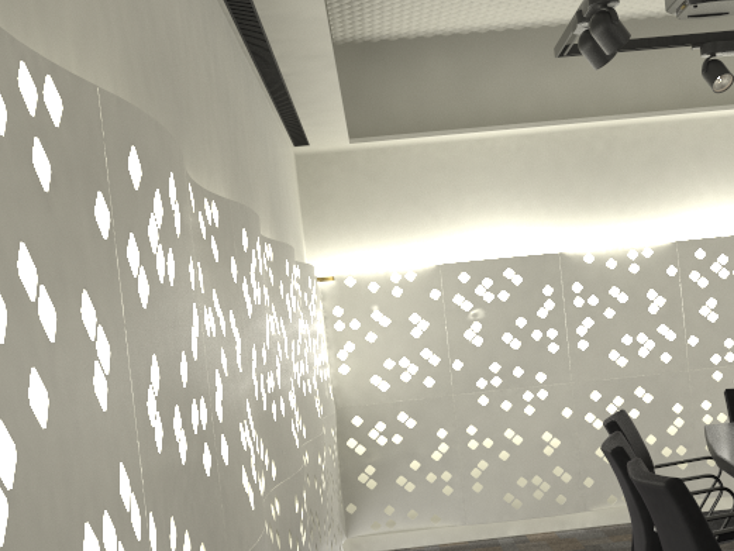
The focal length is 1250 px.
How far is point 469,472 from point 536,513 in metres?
0.39

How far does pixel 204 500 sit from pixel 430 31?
4.41m

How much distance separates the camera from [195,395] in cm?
187

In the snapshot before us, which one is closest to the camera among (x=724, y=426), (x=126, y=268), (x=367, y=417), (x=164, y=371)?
(x=126, y=268)

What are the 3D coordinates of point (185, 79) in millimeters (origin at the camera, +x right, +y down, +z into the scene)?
(-364, -392, 2608)

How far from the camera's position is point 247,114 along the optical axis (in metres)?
3.92

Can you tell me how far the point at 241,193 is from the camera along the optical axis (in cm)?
348

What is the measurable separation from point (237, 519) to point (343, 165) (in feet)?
14.3

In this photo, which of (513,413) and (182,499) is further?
(513,413)

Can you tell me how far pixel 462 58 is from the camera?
637 cm

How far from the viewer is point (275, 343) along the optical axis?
3321 mm

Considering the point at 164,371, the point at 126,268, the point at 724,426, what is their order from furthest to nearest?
the point at 724,426 > the point at 164,371 > the point at 126,268

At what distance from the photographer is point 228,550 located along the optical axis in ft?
6.58

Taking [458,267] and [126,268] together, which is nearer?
[126,268]

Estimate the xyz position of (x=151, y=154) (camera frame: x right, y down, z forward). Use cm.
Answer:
(-27, -15, 162)

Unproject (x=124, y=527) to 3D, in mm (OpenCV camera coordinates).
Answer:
(-241, 252, 1256)

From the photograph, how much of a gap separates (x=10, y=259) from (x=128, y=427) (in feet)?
1.23

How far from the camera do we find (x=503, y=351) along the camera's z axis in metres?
6.17

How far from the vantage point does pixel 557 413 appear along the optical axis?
6148 millimetres

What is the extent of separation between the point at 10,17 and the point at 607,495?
206 inches

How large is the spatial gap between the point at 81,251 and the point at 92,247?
0.15 ft

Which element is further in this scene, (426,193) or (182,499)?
(426,193)

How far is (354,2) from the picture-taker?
5.39m
